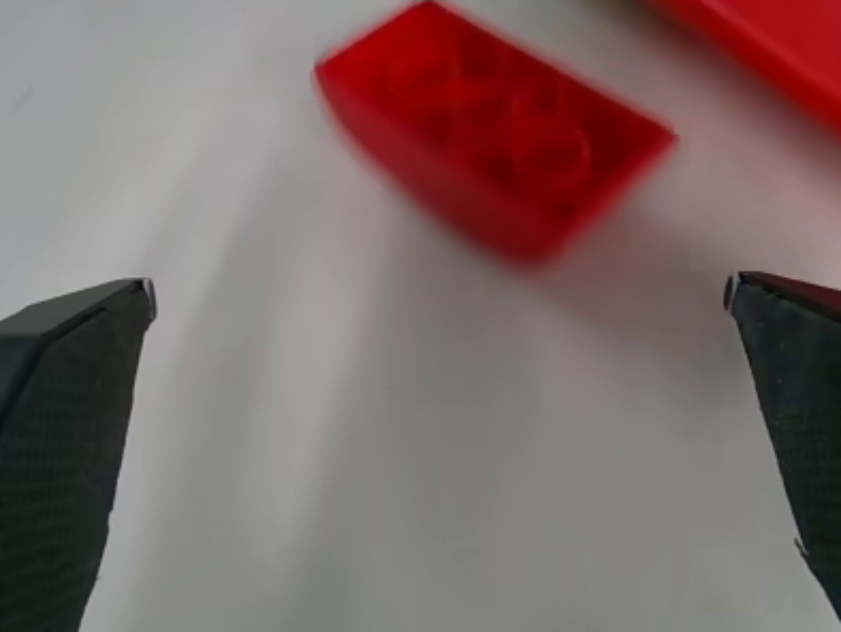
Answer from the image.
the small red studded plastic brick width (centimeters):
3.5
